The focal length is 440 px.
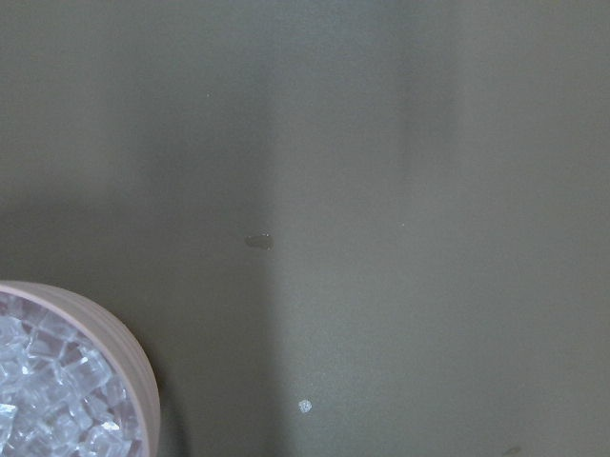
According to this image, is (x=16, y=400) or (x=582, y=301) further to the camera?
(x=582, y=301)

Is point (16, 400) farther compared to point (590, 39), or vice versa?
point (590, 39)

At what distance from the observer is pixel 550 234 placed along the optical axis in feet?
1.089

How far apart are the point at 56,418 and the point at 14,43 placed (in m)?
0.276

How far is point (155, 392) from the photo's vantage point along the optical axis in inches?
11.63

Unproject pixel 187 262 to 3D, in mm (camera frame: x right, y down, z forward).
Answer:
(-93, 28, 344)

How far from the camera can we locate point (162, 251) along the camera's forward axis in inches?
13.54

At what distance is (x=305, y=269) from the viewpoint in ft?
1.120

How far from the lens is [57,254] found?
13.66 inches

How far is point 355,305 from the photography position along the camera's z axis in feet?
1.123

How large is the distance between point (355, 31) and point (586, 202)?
214 millimetres

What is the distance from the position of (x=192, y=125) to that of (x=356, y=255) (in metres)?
0.160

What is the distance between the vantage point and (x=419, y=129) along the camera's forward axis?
32.8 cm

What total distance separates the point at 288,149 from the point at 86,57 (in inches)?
6.59

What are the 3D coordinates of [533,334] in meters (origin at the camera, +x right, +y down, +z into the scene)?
(0.175, 0.083, 0.339)

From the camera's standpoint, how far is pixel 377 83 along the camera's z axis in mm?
326

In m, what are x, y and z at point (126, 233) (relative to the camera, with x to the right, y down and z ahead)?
(-0.140, 0.005, 0.344)

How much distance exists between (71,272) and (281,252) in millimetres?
168

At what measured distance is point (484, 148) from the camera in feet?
1.075

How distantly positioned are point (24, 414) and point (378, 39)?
0.355 m
